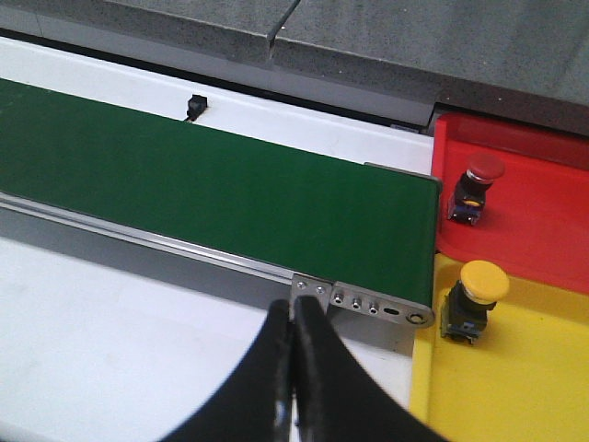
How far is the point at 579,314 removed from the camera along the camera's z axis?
1.384 feet

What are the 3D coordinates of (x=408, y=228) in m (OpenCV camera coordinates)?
(0.103, 0.016, 0.401)

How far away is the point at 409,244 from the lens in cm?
38.9

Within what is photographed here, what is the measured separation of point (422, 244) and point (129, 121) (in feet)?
1.048

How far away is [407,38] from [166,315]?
0.459 m

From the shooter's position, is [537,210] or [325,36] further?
[325,36]

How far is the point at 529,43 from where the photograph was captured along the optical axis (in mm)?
621

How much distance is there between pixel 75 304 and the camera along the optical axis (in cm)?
40.5

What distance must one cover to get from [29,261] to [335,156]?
354 mm

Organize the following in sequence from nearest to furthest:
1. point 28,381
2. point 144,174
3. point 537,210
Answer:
1. point 28,381
2. point 144,174
3. point 537,210

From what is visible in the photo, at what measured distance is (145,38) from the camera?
630 mm

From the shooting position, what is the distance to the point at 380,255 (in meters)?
0.379

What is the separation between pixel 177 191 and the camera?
412mm

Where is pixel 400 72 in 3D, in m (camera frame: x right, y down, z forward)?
(0.134, -0.169, 0.558)

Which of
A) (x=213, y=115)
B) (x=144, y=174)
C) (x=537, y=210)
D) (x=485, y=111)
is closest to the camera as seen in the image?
(x=144, y=174)

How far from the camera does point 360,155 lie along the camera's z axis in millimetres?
578

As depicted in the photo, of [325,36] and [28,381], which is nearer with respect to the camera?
[28,381]

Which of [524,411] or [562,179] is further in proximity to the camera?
[562,179]

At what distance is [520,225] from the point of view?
0.510 meters

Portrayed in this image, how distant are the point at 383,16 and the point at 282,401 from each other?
0.660m

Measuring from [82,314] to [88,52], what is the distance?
1.484 ft

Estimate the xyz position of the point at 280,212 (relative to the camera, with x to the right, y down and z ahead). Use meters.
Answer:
(-0.010, 0.002, 0.405)

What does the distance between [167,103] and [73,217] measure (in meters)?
0.276
